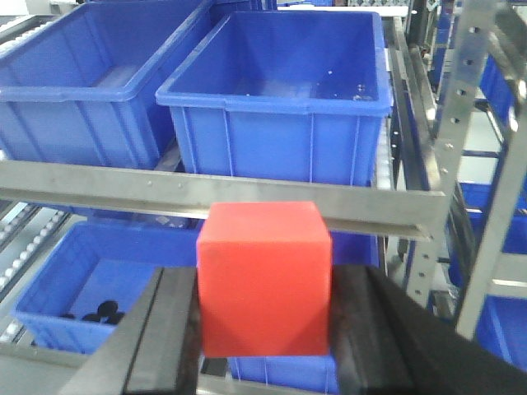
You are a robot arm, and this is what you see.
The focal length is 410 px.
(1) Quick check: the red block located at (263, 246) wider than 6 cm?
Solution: no
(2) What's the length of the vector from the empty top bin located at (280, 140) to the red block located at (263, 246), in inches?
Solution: It's about 22.3 in.
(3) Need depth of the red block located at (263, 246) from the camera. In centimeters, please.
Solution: I'd say 9.8 cm.
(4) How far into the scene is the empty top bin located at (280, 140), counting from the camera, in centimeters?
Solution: 65.7 cm or so.
